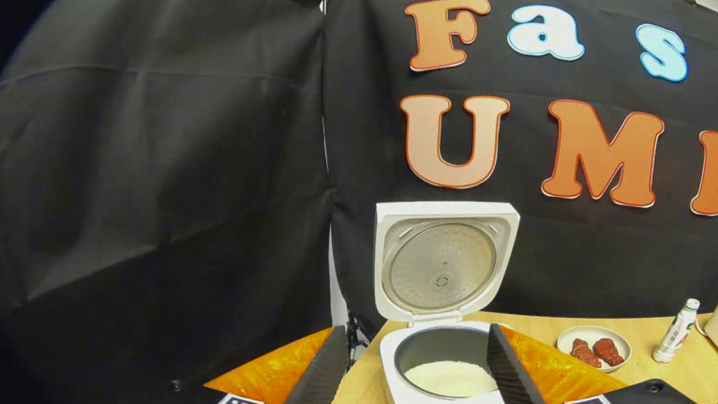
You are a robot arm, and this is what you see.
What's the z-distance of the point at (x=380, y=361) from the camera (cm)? The camera is 56 centimeters from the point at (x=380, y=361).
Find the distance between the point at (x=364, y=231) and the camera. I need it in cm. Approximately 97 centimeters.
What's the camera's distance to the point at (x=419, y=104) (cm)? Somewhere near 77 centimeters.
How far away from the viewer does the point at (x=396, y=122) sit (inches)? Looks like 32 inches.
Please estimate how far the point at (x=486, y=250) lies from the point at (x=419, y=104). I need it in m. Just about 0.54 meters.
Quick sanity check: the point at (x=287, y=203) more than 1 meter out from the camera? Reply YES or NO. NO.
